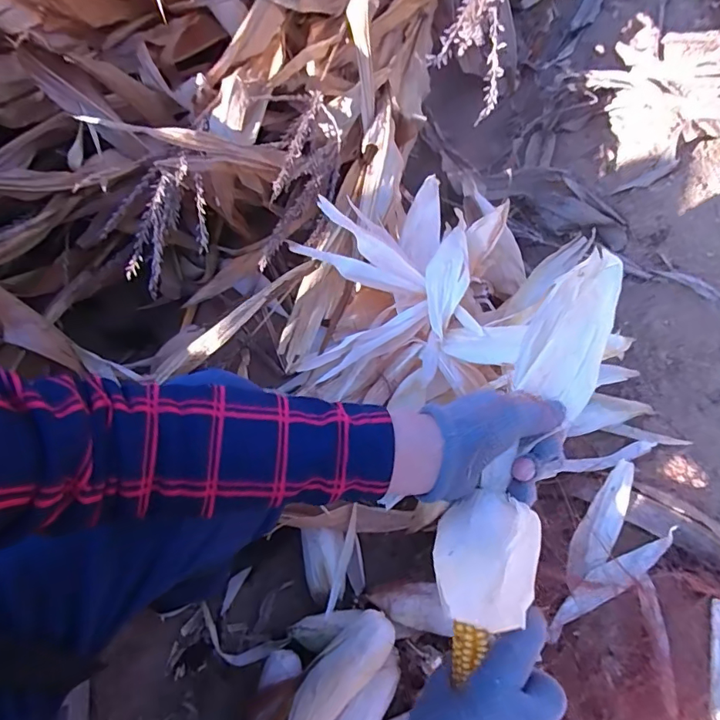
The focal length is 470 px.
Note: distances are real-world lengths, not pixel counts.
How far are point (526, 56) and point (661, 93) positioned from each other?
0.406 m

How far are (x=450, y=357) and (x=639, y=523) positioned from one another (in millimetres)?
310

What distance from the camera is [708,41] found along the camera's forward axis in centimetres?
117.3

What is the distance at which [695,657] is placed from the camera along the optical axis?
19.90 inches

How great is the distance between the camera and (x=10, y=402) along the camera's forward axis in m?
0.227

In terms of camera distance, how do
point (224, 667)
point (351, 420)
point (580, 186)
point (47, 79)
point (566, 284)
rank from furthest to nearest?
point (580, 186) > point (224, 667) > point (47, 79) > point (566, 284) > point (351, 420)

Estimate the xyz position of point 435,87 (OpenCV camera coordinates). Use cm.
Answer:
(19.4, -69.8, 121.2)

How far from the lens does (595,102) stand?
1116 mm

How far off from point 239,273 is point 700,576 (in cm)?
74.2

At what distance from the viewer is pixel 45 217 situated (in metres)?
0.590

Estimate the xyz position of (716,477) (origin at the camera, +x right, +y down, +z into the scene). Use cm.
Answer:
(47.2, 15.6, 62.7)

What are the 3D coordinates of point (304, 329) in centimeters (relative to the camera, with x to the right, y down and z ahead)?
(-7.0, -3.8, 59.7)

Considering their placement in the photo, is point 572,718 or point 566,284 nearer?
point 566,284

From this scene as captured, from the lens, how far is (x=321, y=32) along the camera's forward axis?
734mm

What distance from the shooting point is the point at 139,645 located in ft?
2.068

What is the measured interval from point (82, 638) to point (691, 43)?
165.1 centimetres

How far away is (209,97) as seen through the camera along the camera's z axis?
0.596m

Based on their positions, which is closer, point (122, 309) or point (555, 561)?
point (555, 561)

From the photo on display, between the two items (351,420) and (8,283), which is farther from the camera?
(8,283)

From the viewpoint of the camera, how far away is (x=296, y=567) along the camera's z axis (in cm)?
67.1

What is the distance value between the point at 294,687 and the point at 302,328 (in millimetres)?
428

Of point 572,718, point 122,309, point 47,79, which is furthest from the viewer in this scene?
point 122,309

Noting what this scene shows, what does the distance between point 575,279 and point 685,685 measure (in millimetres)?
454
